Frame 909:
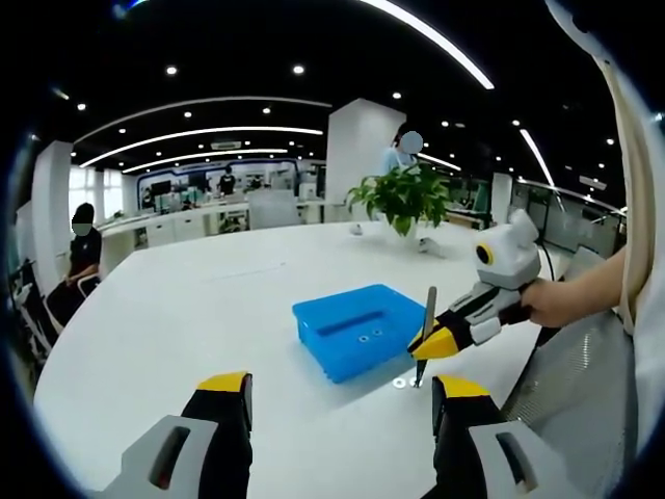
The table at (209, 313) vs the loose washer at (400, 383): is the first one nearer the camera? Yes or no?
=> no
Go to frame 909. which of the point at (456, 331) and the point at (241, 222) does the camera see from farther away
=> The point at (241, 222), I'd say.
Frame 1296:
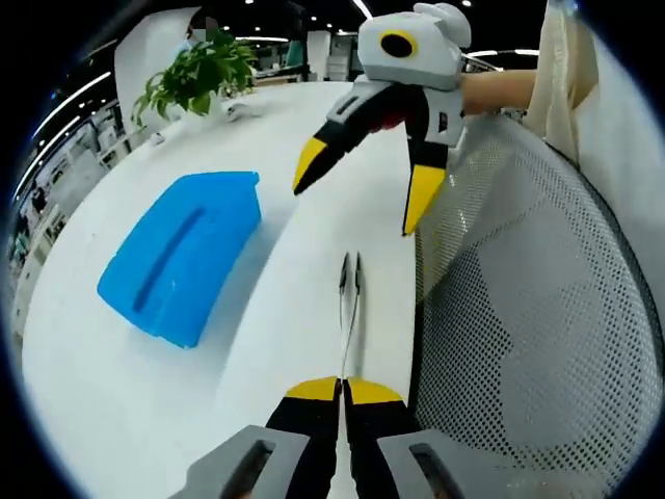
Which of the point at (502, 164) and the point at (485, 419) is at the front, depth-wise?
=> The point at (485, 419) sits closer.
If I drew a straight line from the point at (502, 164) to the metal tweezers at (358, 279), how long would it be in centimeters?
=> Roughly 20.0 centimetres.
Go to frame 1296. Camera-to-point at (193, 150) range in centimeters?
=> Approximately 37.1 centimetres.
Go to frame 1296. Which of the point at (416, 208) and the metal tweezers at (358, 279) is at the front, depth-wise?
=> Pretty sure it's the point at (416, 208).
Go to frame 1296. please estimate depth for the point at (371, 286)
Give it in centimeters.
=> Somewhere near 17.9 centimetres.
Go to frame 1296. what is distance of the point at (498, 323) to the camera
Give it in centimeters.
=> About 15.6 centimetres.
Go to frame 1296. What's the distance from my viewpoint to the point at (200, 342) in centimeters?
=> 14.1 centimetres.
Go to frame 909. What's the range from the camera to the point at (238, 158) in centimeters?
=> The camera is 418.4 centimetres from the point at (238, 158).
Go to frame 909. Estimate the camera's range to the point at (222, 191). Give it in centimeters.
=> 413.4 centimetres from the camera.
